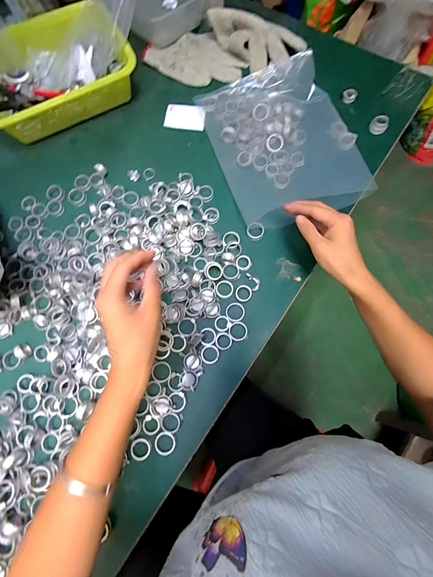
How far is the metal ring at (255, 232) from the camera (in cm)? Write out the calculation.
Endpoints: (246, 231), (264, 231)
Physical size ≈ 2.9 cm
Size in the image = 264 - 246 = 18 px
Focal length ≈ 270 px
Depth = focal length × physical size / size in the image = 270 × 2.9 / 18 = 43.5 cm
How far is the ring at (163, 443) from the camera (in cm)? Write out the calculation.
Endpoints: (165, 431), (165, 456)
Physical size ≈ 3.4 cm
Size in the image = 456 - 431 = 25 px
Depth = focal length × physical size / size in the image = 270 × 3.4 / 25 = 36.7 cm
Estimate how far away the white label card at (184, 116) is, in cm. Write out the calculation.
Endpoints: (165, 115), (204, 119)
Physical size ≈ 7.3 cm
Size in the image = √((204 - 165)² + (119 - 115)²) = 39 px
Depth = focal length × physical size / size in the image = 270 × 7.3 / 39 = 50.5 cm
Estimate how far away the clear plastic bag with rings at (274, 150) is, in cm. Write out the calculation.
Endpoints: (274, 64), (337, 210)
Physical size ≈ 26.9 cm
Size in the image = √((337 - 274)² + (210 - 64)²) = 159 px
Depth = focal length × physical size / size in the image = 270 × 26.9 / 159 = 45.7 cm
